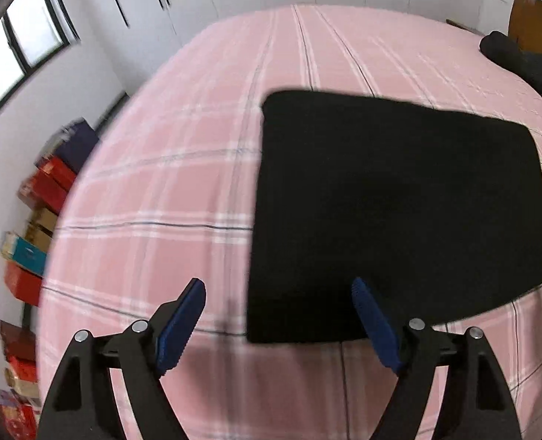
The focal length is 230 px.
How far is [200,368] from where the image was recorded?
5.20 inches

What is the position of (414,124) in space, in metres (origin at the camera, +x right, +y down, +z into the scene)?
(0.169, -0.114, 0.215)

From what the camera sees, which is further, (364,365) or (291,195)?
(291,195)

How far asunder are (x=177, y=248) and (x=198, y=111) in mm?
223

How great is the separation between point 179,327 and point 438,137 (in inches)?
11.62

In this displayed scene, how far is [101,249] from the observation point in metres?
0.199

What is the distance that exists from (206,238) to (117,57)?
260.0 centimetres

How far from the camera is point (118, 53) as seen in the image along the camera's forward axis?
1.434m

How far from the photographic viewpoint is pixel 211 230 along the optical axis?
7.42 inches

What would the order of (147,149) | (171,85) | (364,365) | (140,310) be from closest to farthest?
(364,365) < (140,310) < (147,149) < (171,85)

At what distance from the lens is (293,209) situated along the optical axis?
0.604 feet

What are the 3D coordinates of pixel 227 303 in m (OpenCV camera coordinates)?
(-0.031, 0.060, 0.155)

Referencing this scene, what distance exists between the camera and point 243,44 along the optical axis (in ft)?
1.535

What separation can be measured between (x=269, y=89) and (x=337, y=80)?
0.354 ft

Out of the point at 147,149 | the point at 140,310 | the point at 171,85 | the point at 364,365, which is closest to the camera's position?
the point at 364,365

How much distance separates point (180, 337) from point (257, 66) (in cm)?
44.5

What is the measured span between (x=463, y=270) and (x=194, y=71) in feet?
1.876

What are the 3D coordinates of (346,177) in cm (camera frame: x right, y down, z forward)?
(6.6, -3.7, 19.0)

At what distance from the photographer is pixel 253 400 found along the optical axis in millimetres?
117

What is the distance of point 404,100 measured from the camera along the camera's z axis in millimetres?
243

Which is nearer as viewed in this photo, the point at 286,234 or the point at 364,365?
the point at 364,365

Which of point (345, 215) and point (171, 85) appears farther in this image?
point (171, 85)

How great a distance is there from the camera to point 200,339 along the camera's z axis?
144mm
